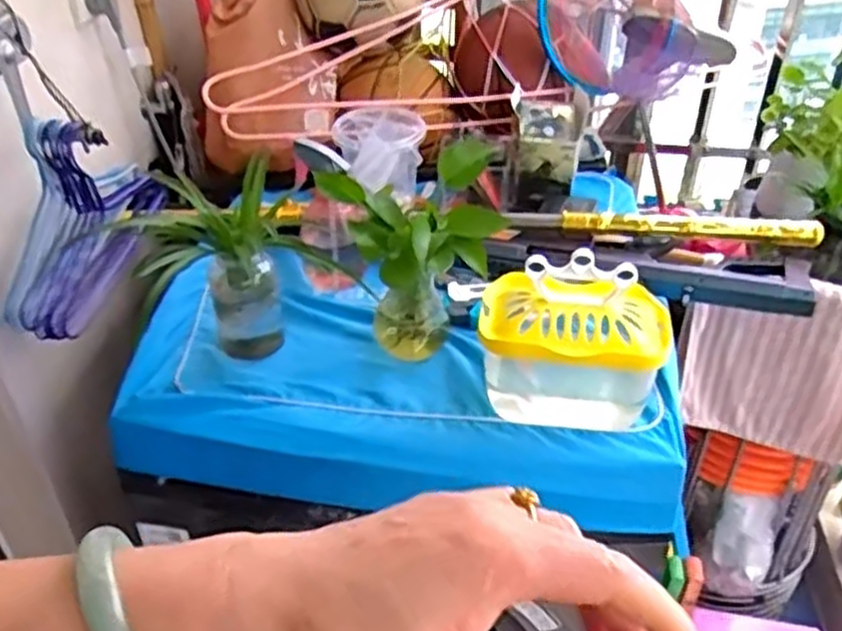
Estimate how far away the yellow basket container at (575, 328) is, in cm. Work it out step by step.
Opposite edges: (451, 299), (658, 299)
Physical size ≈ 20.8 cm
Apparent size = 658 - 451 = 207 px
Focal length ≈ 790 px
Depth = focal length × physical size / apparent size = 790 × 20.8 / 207 = 79.4 cm
